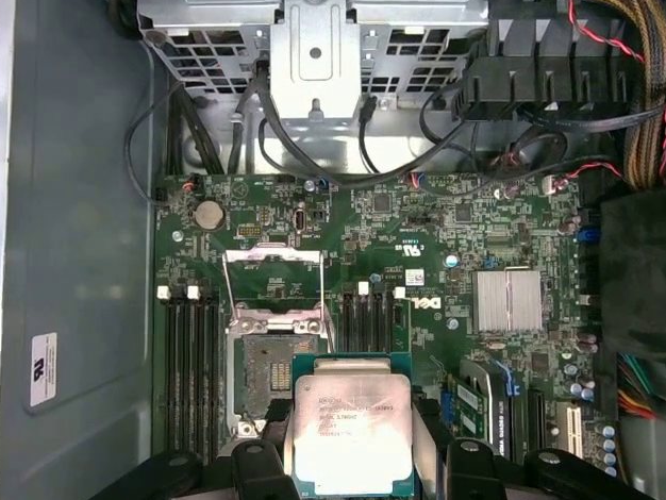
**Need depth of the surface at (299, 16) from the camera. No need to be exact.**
9 inches

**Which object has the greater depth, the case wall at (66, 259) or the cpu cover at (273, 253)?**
The cpu cover

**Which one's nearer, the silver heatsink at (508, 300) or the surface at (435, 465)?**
The surface at (435, 465)

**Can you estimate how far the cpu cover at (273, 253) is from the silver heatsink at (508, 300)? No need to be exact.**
6 inches

